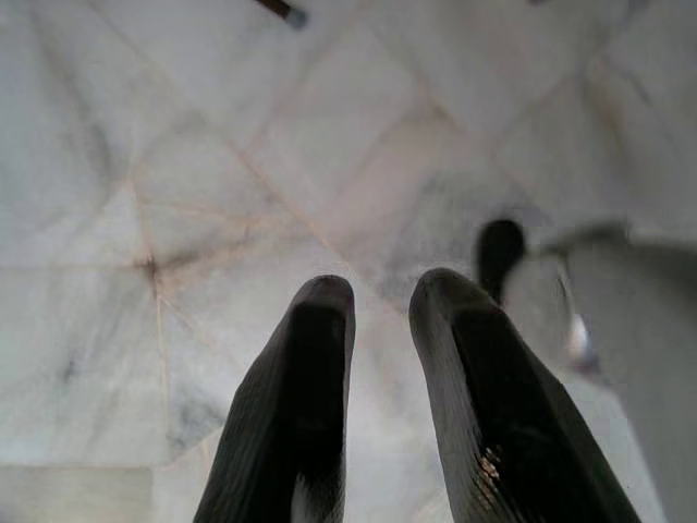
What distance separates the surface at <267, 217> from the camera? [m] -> 0.646 m.
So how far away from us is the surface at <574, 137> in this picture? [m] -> 0.595 m.
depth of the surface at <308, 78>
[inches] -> 24.5 in.
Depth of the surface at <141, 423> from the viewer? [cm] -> 67.8 cm.
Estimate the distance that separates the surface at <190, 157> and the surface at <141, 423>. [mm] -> 417 mm.
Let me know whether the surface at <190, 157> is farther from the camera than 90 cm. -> Nope.
